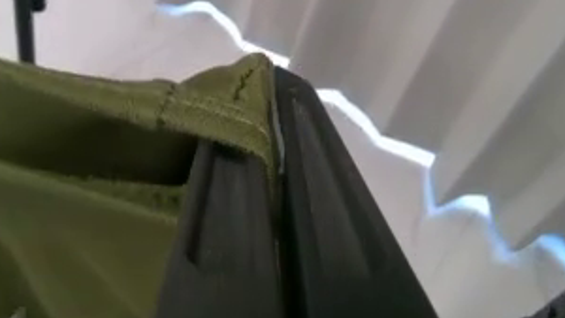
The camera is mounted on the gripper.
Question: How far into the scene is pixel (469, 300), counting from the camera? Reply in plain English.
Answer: The camera depth at pixel (469, 300) is 4.1 feet.

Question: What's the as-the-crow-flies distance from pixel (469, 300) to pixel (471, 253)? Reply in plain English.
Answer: The straight-line distance between pixel (469, 300) and pixel (471, 253) is 0.4 feet.

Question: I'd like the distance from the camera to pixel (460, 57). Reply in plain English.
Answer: Looking through the camera, pixel (460, 57) is about 4.0 feet away.

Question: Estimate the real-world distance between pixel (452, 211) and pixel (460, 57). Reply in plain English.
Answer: Measured in 3D, the distance from pixel (452, 211) to pixel (460, 57) is 1.1 feet.

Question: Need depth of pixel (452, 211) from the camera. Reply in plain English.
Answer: Along the camera's viewing axis, pixel (452, 211) is 4.5 feet out.

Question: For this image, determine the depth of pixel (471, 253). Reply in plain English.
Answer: The photo places pixel (471, 253) at a depth of 4.4 feet.

